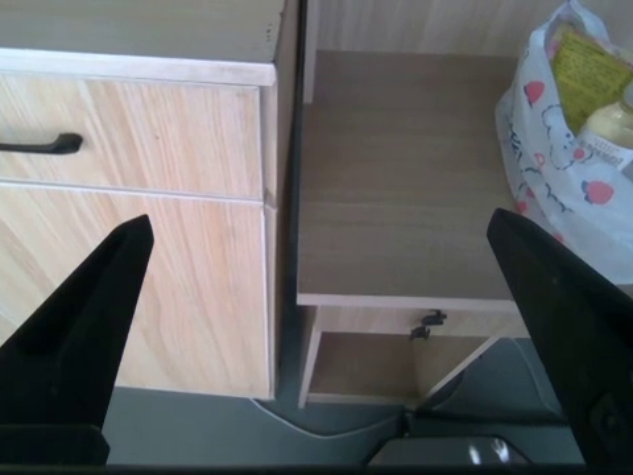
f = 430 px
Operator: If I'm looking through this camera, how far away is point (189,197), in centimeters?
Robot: 41.9 centimeters
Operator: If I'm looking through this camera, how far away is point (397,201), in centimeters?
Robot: 58.2 centimeters
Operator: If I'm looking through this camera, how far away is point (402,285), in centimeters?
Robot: 51.0 centimeters
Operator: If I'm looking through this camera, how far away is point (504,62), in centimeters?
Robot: 78.2 centimeters
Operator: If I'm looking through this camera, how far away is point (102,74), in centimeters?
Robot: 30.6 centimeters
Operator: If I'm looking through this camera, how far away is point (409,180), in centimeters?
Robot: 60.7 centimeters
